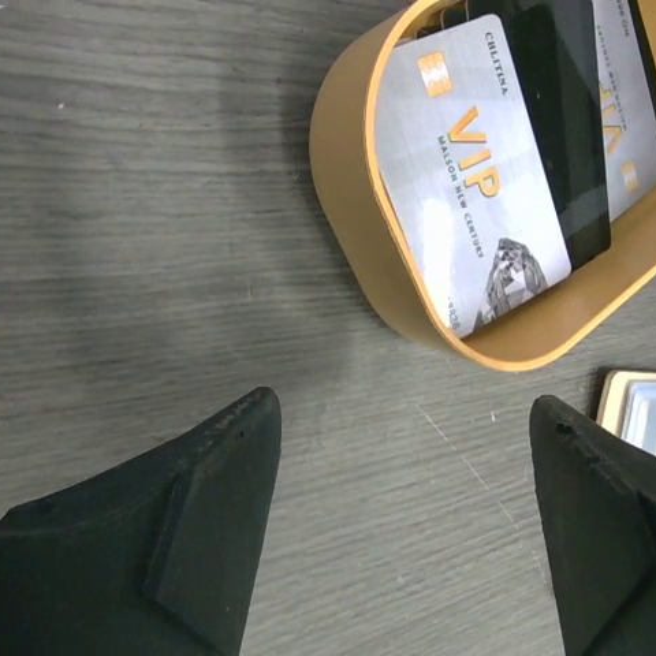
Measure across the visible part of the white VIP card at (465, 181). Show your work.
True size: about 8.4 cm
Edge pixels: (423, 38), (504, 314)
Size in pixels = sqrt((504 - 423)^2 + (314 - 38)^2) = 288 px
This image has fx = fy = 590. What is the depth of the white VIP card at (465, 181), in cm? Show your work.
Distance = focal length * true size / size in pixels = 590 * 8.4 / 288 = 17.2 cm
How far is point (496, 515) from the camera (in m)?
0.228
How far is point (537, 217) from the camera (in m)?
0.192
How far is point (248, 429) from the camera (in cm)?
11.9
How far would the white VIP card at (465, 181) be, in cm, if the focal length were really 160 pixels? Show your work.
Distance = focal length * true size / size in pixels = 160 * 8.4 / 288 = 4.7 cm
